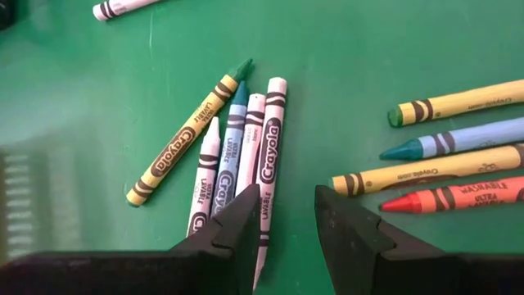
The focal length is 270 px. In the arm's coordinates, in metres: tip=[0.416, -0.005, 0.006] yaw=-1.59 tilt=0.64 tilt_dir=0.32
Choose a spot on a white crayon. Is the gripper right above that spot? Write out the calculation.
White crayon: at (268, 156)
Going straight down, the gripper lands at: (291, 197)
Gap right in the image ≈ -0.009 m
Gap up in the image ≈ 0.018 m
Image right, in the arm's axes = (cos(yaw), sin(yaw)) = (cos(-1.59), sin(-1.59)) = (-0.019, -1.000)
Image up, in the arm's axes = (-sin(yaw), cos(yaw)) = (1.000, -0.019)
Move = gap right × image right + gap up × image up = -0.009 × (-0.019, -1.000) + 0.018 × (1.000, -0.019) = (0.018, 0.009) m
New position = tip + move = (0.416, -0.005) + (0.018, 0.009) = (0.434, 0.004) m
Distance to move = √(0.018² + 0.009²) = 0.02012 m
Lined up (within 0.02 m)? 0.02012 ≥ 0.02, so no
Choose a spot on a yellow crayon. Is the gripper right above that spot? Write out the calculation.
Yellow crayon: at (426, 170)
Going straight down, the gripper lands at: (291, 197)
Gap right in the image ≈ 0.053 m
Gap up in the image ≈ 0.009 m
Image right, in the arm's axes = (cos(yaw), sin(yaw)) = (cos(-1.59), sin(-1.59)) = (-0.019, -1.000)
Image up, in the arm's axes = (-sin(yaw), cos(yaw)) = (1.000, -0.019)
Move = gap right × image right + gap up × image up = 0.053 × (-0.019, -1.000) + 0.009 × (1.000, -0.019) = (0.008, -0.053) m
New position = tip + move = (0.416, -0.005) + (0.008, -0.053) = (0.424, -0.058) m
Distance to move = √(0.008² + (-0.053)²) = 0.054 m
Lined up (within 0.02 m)? 0.054 ≥ 0.02, so no
